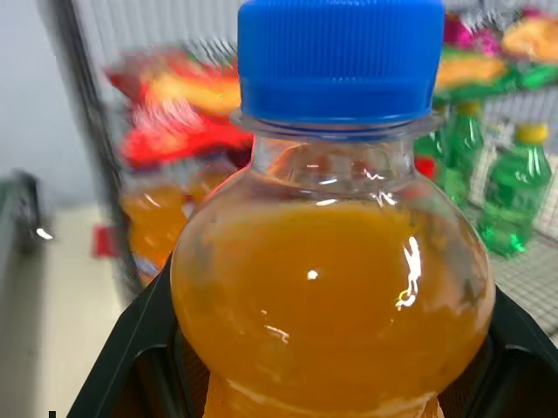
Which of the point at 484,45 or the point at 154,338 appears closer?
the point at 154,338

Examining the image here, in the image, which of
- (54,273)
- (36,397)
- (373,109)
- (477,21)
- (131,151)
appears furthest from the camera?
(54,273)

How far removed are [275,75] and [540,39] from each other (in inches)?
14.35

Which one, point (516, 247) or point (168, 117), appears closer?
point (168, 117)

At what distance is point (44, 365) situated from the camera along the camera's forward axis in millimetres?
308

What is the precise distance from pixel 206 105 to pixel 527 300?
0.375 m

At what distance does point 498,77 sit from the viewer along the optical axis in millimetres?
265

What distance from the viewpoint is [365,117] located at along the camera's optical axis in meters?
0.059

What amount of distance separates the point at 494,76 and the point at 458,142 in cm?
17.1

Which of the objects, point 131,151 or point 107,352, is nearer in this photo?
point 107,352

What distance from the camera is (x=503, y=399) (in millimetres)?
63

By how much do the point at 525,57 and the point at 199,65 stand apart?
0.936ft

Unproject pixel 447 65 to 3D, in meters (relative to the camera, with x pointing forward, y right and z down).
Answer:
(0.262, 0.129, -0.111)

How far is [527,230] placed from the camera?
391 millimetres

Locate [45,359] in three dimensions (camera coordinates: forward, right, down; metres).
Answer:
(0.313, -0.213, 0.137)

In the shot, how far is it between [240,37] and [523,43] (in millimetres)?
357

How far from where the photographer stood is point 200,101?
0.183m

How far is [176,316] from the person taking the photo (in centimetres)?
6.5

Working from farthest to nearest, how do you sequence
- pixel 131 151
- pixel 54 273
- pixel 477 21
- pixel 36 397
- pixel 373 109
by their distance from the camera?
pixel 54 273, pixel 477 21, pixel 36 397, pixel 131 151, pixel 373 109

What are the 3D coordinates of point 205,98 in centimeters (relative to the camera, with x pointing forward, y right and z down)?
(18.5, -3.9, -6.0)

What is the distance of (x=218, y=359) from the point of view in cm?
6.2

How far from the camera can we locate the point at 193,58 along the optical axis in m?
0.221
